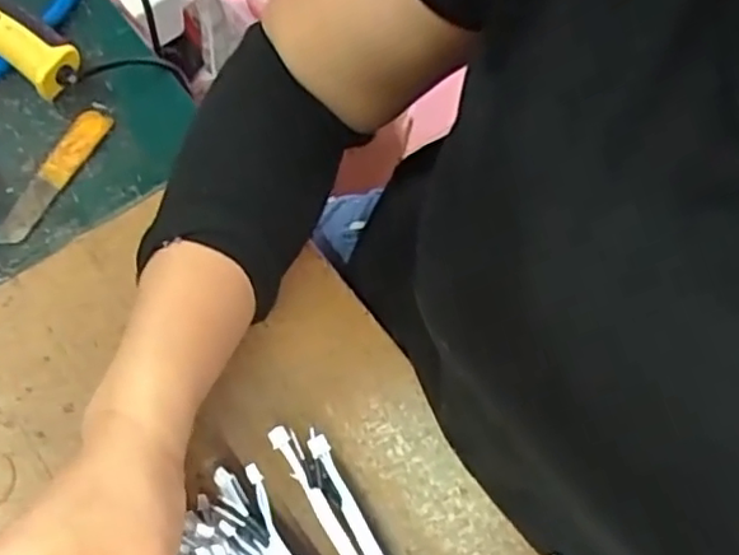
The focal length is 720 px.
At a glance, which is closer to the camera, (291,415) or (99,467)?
(99,467)

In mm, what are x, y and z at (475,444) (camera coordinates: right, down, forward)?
(47, 78, 341)

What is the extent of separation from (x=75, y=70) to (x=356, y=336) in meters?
0.23

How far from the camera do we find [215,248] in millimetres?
330

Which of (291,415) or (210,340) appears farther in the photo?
(291,415)

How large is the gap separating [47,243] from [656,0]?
1.045 feet

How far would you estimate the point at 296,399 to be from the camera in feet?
1.25

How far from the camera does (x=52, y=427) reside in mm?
350

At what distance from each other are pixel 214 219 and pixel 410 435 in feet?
0.50

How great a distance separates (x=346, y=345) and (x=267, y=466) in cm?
8.1

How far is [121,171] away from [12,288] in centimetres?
9.8

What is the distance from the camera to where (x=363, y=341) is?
1.319ft

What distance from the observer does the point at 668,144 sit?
0.22 metres

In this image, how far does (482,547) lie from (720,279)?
201mm

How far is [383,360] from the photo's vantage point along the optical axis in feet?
1.31

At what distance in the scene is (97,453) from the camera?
0.872 feet

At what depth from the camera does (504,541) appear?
0.37 meters

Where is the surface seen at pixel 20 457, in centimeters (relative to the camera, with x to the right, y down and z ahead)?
(-17.9, 9.2, 33.9)

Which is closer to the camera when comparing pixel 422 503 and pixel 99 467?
pixel 99 467

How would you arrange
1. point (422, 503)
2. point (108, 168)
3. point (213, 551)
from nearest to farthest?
point (213, 551)
point (422, 503)
point (108, 168)

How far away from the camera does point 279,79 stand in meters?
0.39

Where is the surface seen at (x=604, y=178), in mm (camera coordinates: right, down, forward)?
(63, -26, 226)

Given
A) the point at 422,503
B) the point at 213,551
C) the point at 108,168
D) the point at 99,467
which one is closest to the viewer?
the point at 99,467
